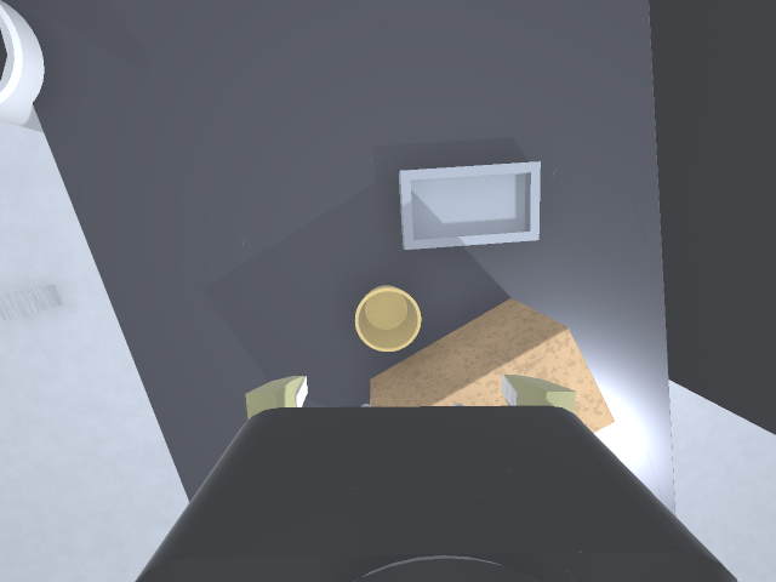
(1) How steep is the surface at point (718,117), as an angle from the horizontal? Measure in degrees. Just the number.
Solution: 90
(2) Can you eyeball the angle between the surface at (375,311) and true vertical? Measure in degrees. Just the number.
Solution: 90
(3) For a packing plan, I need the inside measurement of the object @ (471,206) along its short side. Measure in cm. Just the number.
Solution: 5.0
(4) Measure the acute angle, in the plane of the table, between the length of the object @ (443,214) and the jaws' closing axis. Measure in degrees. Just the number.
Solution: 4
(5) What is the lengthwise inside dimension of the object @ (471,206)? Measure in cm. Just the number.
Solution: 10.3
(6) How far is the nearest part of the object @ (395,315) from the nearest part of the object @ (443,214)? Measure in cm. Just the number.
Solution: 3.4
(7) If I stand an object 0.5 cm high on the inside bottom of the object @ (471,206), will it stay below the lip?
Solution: yes
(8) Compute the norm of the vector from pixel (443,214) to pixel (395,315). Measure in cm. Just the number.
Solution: 10.3
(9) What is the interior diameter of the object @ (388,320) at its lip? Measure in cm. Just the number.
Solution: 5.0
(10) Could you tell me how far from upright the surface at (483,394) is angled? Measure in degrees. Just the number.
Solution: 90
